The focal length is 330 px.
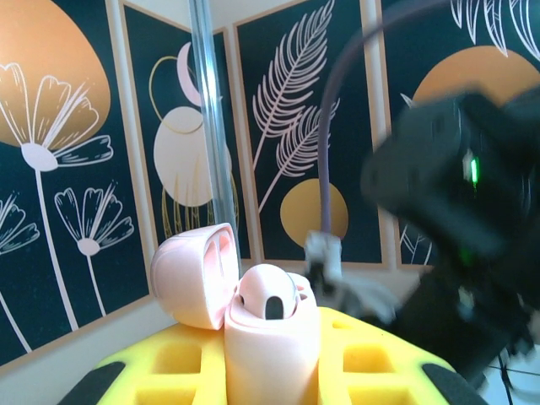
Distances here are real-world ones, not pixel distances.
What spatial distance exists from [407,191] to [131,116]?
0.673 m

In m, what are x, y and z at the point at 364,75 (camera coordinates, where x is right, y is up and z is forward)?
(0.207, 0.276, 0.712)

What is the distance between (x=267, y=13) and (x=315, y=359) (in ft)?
2.892

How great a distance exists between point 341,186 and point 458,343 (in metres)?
0.616

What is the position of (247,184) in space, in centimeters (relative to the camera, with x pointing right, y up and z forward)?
(-5.6, 5.4, 89.8)

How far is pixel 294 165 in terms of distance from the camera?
0.824 metres

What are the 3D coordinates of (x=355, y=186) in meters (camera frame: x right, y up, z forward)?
(0.198, 0.042, 0.759)

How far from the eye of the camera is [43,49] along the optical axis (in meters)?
0.547

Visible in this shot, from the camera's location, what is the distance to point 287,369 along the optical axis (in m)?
0.060

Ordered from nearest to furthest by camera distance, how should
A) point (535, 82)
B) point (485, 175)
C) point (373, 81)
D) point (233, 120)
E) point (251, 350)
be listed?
1. point (251, 350)
2. point (485, 175)
3. point (535, 82)
4. point (373, 81)
5. point (233, 120)

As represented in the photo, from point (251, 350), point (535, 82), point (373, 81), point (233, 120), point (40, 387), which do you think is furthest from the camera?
point (233, 120)

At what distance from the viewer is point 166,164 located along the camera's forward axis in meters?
0.773

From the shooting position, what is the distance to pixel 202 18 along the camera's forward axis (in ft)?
2.838

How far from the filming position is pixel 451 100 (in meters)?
0.152

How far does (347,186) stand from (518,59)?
0.386 m

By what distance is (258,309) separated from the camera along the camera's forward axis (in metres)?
0.067

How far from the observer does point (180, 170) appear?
2.658ft

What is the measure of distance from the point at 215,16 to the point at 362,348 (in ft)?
3.172

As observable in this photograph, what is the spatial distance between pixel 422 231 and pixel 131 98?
69.2 centimetres

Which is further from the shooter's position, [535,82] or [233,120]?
[233,120]

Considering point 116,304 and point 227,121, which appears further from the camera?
point 227,121

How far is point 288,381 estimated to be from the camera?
0.197ft

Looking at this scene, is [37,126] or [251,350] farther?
[37,126]
